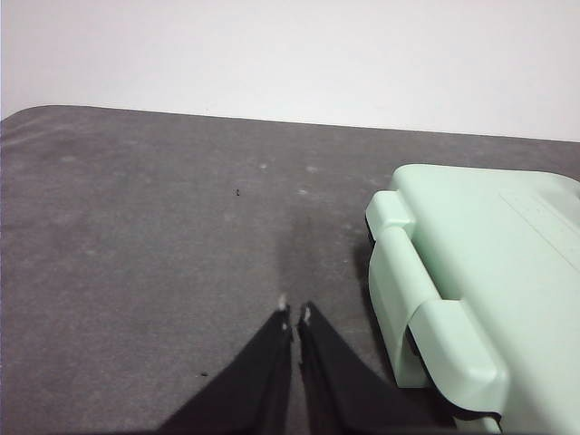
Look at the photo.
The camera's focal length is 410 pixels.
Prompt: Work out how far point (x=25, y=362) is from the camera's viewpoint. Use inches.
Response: about 9.8 in

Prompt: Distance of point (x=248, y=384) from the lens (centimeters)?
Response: about 7.9 cm

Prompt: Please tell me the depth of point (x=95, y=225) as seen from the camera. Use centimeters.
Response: about 37.9 cm

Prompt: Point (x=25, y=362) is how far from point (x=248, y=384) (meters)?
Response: about 0.235 m

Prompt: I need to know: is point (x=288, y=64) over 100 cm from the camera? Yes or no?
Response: no

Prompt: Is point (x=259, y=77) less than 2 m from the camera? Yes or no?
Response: yes

